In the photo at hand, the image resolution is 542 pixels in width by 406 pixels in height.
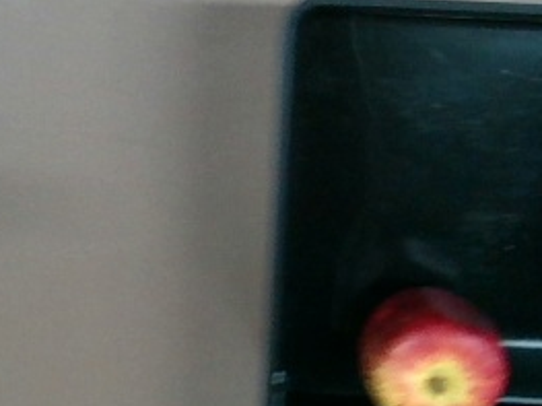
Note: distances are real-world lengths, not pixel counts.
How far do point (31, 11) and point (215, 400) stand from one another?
248 mm

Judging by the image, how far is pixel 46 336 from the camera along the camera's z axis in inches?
18.38

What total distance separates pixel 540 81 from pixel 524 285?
0.115 m

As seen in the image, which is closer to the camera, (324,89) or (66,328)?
(324,89)

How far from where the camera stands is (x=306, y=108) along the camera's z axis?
1.402 ft

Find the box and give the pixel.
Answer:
[283, 205]

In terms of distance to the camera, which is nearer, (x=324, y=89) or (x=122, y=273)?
(x=324, y=89)

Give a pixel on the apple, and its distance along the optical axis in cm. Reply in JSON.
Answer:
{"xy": [431, 361], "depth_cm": 40.0}

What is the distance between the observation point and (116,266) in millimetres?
454

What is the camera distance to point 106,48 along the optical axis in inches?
16.42

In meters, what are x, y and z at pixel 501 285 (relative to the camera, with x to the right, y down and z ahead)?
(0.129, 0.046, 0.460)

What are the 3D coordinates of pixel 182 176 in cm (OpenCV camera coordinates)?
(-4.9, -1.5, 43.8)

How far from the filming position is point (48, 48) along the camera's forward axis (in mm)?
417

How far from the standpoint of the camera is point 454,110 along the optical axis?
16.89 inches

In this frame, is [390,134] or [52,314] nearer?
[390,134]

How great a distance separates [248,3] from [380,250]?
0.154 metres

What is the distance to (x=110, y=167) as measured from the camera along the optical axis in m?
0.437

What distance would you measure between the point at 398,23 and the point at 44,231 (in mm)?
225

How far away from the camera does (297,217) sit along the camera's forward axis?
44.6 centimetres
